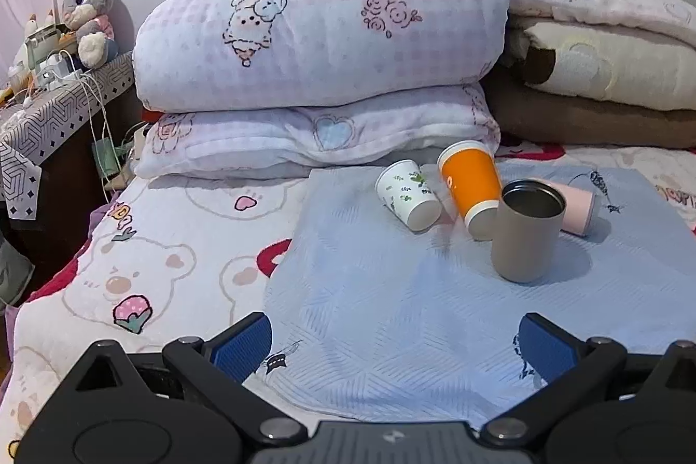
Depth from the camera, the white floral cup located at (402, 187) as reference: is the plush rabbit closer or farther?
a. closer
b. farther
b
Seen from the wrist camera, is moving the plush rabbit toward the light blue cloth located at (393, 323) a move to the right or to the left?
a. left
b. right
b
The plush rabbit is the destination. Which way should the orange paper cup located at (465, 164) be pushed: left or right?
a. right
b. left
b
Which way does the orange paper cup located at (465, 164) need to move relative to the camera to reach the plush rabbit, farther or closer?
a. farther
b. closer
a
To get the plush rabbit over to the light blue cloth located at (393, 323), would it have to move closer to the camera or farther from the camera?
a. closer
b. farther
a
